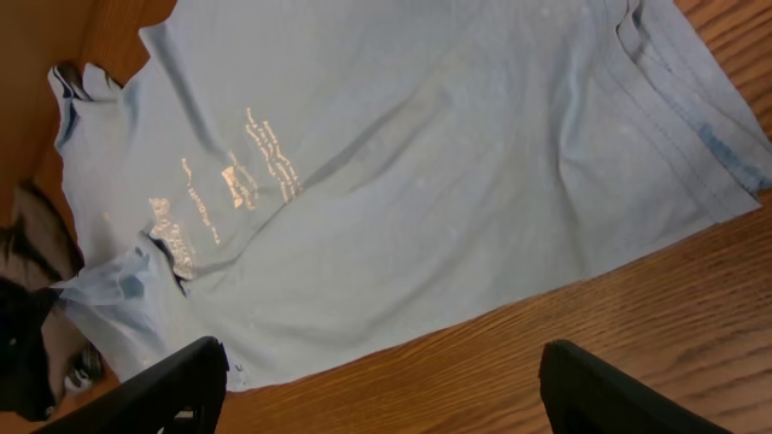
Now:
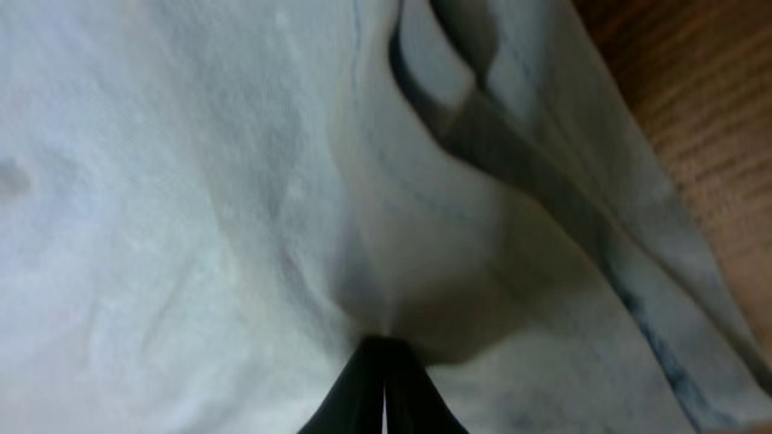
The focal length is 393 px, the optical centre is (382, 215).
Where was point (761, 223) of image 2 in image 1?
[658, 339]
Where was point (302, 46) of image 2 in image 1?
[512, 252]
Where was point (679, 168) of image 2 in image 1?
[631, 315]
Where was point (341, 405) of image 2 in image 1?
on the gripper
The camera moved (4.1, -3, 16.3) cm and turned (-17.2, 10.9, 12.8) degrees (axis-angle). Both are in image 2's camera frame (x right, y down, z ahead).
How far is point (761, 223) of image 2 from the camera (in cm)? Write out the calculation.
Same point in image 1: (658, 339)
Lens distortion: small
Corrected for the turn = (658, 339) rotated by (17.2, -10.9, -12.8) degrees = (559, 164)
Disparity in x = 559 - 761 = -202 px
Pixels from centre = 559 - 382 = 177 px
Depth = (focal length · move right - pixels from centre · move ahead) / disparity = (393 · 4.1 - 177 · 16.3) / (-202) = (1611.3 - 2885.1) / (-202) = -1273.8 / (-202) = 6.3 cm
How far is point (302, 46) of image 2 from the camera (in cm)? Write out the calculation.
Same point in image 1: (512, 252)
Lens distortion: small
Corrected for the turn = (512, 252) rotated by (17.2, -10.9, -12.8) degrees = (427, 113)
Disparity in x = 427 - 302 = 125 px
Pixels from centre = 427 - 382 = 45 px
Depth = (focal length · move right - pixels from centre · move ahead) / disparity = (393 · 4.1 - 45 · 16.3) / 125 = (1611.3 - 733.5) / 125 = 877.8 / 125 = 7.0 cm
